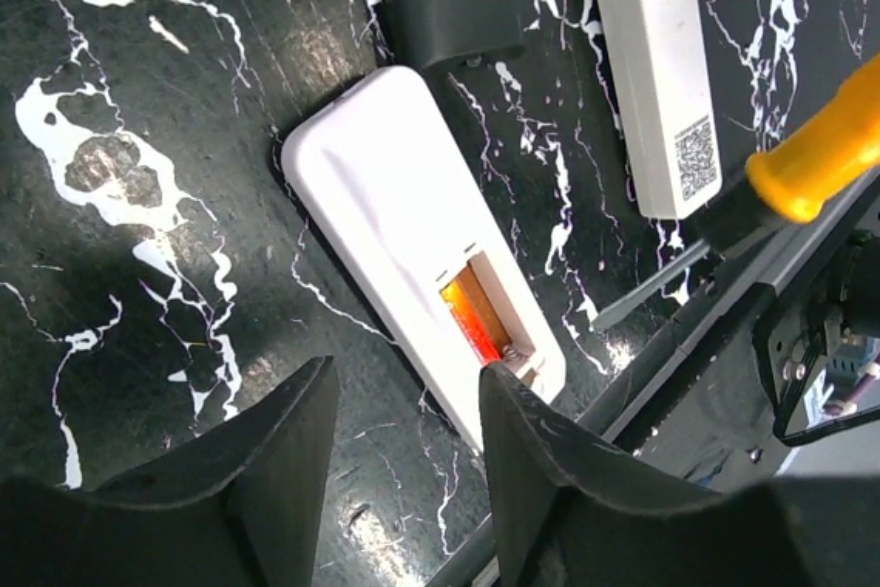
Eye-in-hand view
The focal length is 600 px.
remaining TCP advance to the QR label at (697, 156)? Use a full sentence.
Along where the gripper points, the separation between its tips and the QR label at (697, 156) is 121 mm.
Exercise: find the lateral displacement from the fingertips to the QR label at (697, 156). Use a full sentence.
The side-to-side move that centers the gripper on the QR label at (697, 156) is 118 mm to the right.
